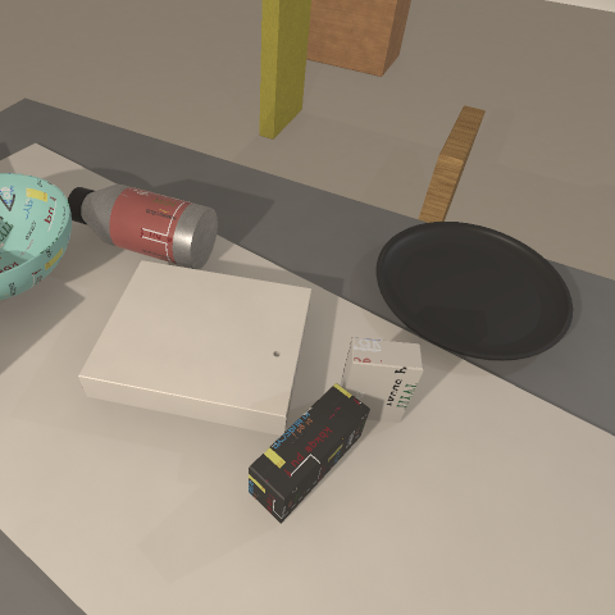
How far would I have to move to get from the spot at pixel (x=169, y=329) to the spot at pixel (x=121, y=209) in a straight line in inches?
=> Around 4.6 in.
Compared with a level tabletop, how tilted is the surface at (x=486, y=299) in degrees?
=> Around 0 degrees.
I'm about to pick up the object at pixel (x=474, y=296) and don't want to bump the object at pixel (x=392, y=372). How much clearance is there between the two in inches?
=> Around 2.0 in.
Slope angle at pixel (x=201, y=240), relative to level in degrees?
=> Around 90 degrees.
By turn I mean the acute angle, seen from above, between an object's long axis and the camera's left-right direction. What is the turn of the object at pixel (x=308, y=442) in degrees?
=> Around 49 degrees.
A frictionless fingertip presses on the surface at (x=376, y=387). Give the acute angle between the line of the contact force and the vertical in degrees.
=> Around 90 degrees.
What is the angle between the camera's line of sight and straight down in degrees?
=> Around 42 degrees.
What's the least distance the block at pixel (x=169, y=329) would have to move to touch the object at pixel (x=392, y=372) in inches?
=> Around 1.2 in.
